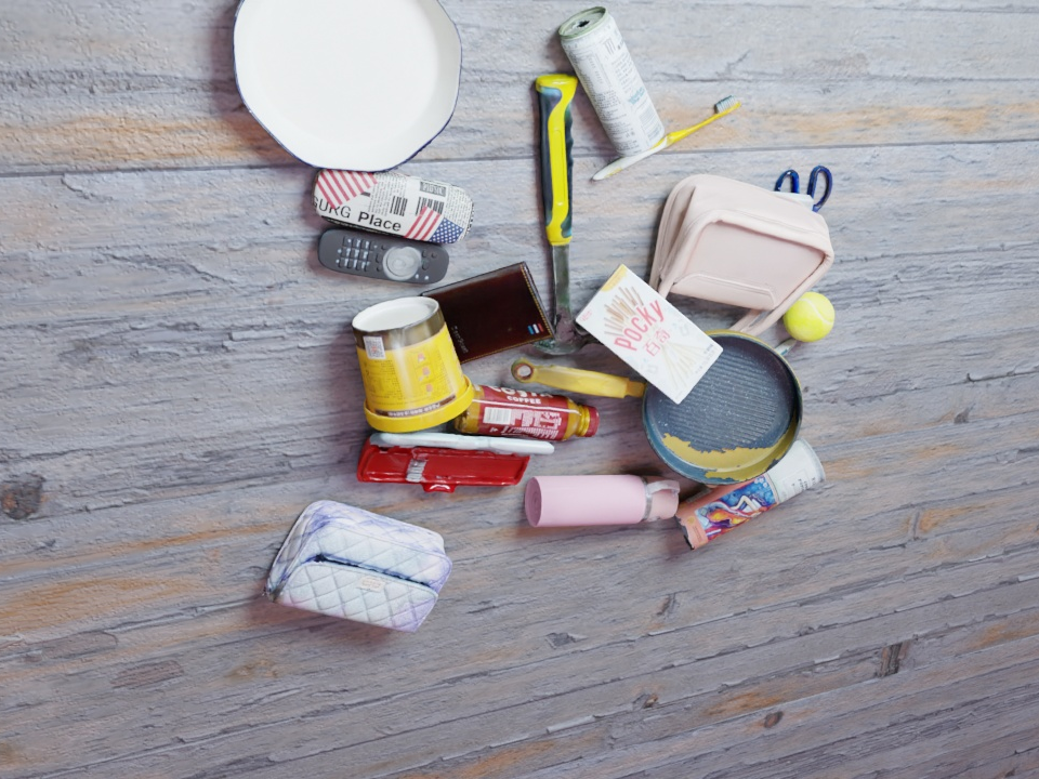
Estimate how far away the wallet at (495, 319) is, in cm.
111.0
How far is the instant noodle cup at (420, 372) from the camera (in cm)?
107.4
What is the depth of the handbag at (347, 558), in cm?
121.1
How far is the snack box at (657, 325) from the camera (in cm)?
114.8
